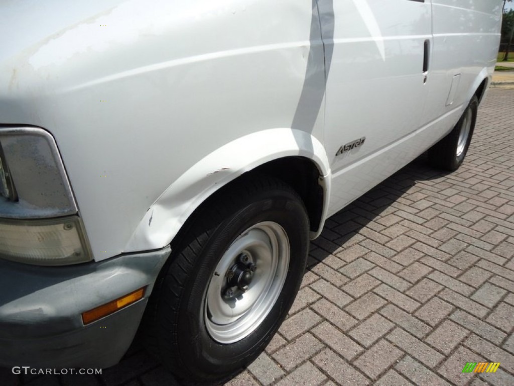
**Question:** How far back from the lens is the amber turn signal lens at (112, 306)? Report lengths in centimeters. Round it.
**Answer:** 149 cm.

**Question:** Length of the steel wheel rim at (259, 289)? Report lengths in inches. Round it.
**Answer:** 18 in.

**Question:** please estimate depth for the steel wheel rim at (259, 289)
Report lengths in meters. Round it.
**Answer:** 2.04 m.

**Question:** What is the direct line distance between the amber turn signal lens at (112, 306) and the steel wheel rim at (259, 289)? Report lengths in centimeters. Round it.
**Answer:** 67 cm.

